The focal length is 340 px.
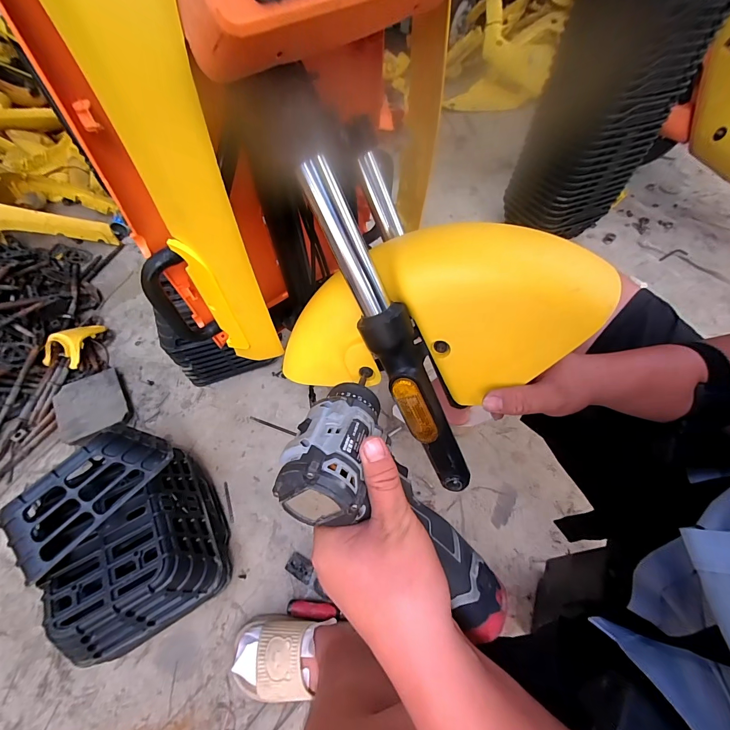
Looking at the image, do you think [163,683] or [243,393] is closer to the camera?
[163,683]

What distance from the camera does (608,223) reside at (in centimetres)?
159.6

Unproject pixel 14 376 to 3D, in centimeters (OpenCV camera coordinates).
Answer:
(-102.1, 3.4, 99.1)

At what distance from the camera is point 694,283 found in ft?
4.335

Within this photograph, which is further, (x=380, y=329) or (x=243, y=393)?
(x=243, y=393)

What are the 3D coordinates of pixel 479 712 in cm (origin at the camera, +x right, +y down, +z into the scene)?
(5.9, 18.0, 17.6)

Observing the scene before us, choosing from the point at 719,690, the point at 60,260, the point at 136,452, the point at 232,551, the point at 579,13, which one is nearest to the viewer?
the point at 719,690

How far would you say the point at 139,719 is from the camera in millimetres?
608

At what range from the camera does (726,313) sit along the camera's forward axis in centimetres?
121.6

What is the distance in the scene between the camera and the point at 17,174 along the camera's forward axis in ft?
4.555

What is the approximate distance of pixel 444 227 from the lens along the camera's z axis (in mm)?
322

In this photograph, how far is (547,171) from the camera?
3.840ft

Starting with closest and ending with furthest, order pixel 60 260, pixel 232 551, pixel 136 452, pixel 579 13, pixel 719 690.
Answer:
pixel 719 690 → pixel 136 452 → pixel 232 551 → pixel 579 13 → pixel 60 260

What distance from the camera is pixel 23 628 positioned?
689 millimetres

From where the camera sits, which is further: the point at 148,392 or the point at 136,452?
the point at 148,392

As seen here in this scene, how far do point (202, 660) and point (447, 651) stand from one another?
2.353ft

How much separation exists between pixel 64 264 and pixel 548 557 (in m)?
1.846

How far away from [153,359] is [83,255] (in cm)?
68.0

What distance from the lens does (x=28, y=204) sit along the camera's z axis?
1548mm

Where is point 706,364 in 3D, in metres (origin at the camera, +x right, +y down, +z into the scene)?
(0.321, 0.000, 0.321)

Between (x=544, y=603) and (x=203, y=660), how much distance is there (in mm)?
664

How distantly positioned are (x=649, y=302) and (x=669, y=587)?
31.7cm

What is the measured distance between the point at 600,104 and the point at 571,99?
9.5cm
